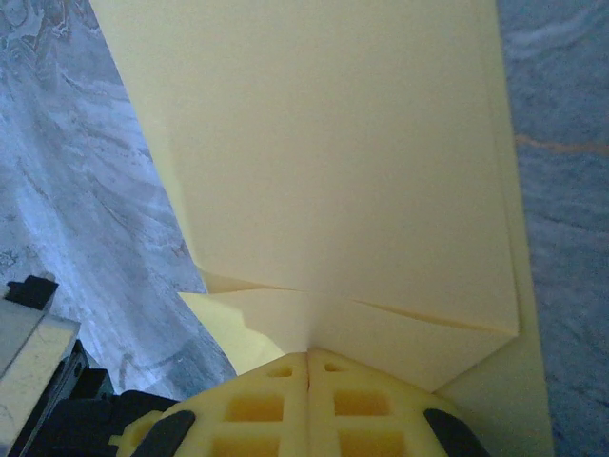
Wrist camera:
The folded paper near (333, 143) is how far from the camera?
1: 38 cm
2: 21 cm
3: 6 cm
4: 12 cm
3
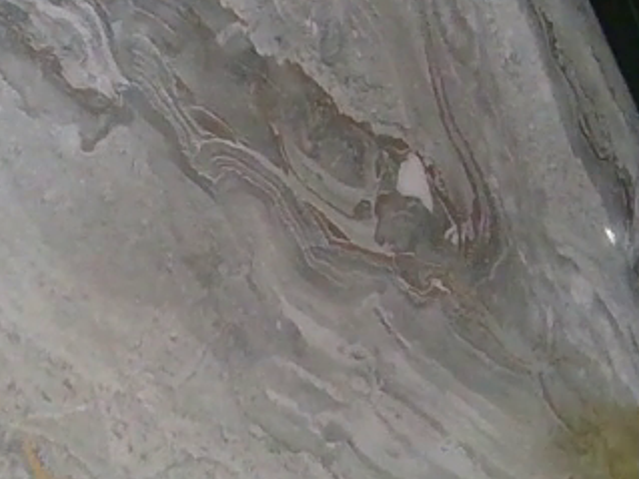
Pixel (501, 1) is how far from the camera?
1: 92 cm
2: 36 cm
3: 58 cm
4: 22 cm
2
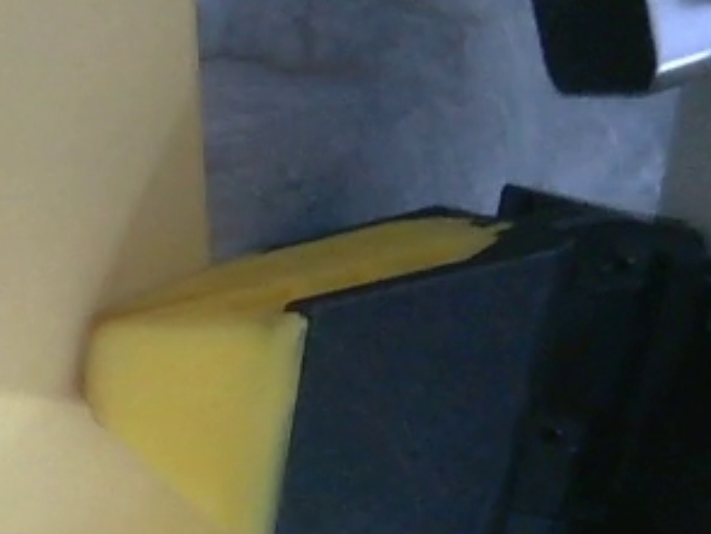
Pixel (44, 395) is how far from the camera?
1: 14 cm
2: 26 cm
1
